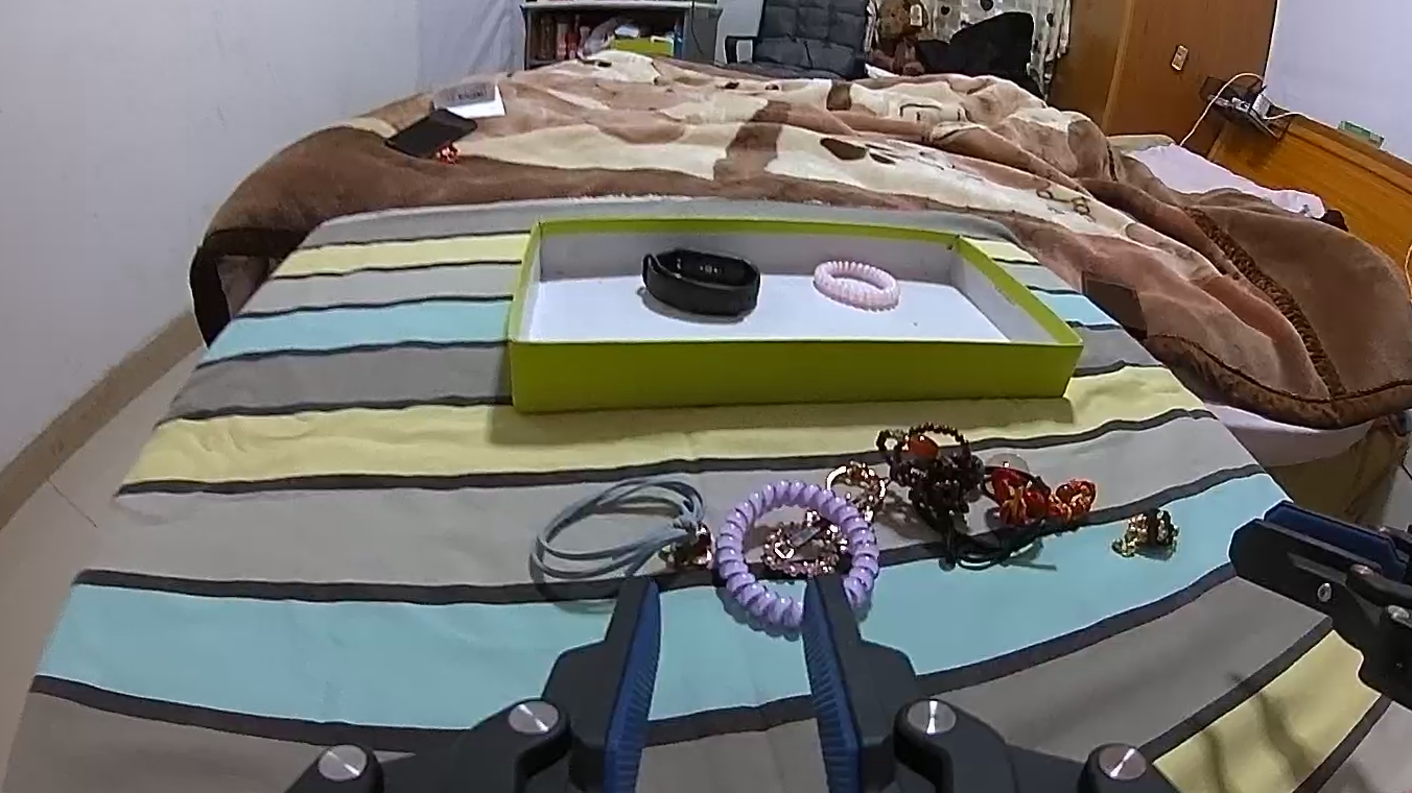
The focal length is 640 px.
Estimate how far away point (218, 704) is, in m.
0.132
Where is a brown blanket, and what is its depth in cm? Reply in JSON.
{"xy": [1273, 312], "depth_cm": 61.1}
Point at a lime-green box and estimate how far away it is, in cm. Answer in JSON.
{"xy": [966, 321], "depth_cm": 36.8}
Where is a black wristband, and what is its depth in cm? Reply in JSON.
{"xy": [687, 279], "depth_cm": 33.5}
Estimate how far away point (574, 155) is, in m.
0.803
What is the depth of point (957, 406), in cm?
29.4
